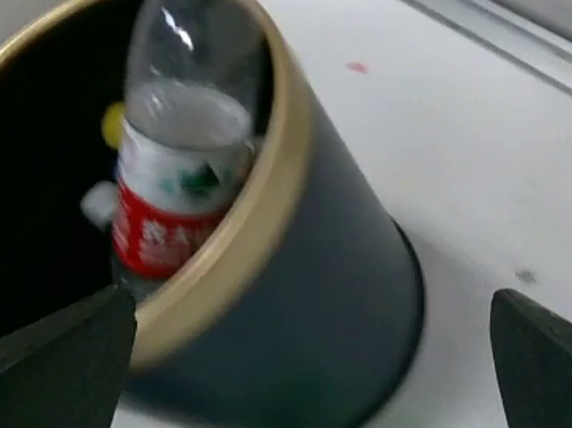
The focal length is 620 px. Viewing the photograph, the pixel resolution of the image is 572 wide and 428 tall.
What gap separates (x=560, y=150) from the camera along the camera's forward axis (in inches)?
19.18

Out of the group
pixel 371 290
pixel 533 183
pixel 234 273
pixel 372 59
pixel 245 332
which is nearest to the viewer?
pixel 234 273

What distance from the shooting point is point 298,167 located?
26.5 centimetres

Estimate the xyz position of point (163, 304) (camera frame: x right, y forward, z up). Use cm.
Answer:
(-4.8, 24.5, -3.5)

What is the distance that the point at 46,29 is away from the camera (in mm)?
372

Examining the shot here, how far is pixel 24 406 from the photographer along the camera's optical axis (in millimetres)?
101

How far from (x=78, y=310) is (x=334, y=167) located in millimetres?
198

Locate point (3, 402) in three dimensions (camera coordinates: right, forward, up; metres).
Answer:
(-0.042, 0.095, -0.028)

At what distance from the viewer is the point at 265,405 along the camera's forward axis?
358mm

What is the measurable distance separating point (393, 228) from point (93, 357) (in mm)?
340

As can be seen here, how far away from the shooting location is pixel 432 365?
1.478 ft

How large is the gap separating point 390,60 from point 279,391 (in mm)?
369

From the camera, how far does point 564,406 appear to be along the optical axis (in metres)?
0.096

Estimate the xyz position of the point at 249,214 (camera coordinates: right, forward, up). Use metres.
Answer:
(-0.014, 0.249, 0.000)

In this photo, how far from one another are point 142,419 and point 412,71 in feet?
1.298

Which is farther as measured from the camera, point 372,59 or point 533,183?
point 372,59

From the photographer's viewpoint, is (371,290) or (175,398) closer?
(175,398)

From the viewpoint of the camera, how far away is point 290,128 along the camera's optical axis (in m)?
0.263

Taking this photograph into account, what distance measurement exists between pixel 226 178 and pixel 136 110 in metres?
0.052

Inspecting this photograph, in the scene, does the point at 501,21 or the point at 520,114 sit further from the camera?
the point at 501,21

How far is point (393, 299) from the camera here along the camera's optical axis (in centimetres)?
41.0

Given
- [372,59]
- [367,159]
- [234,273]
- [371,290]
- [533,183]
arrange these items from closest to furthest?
1. [234,273]
2. [371,290]
3. [533,183]
4. [367,159]
5. [372,59]

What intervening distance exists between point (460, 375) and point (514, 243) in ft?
0.364
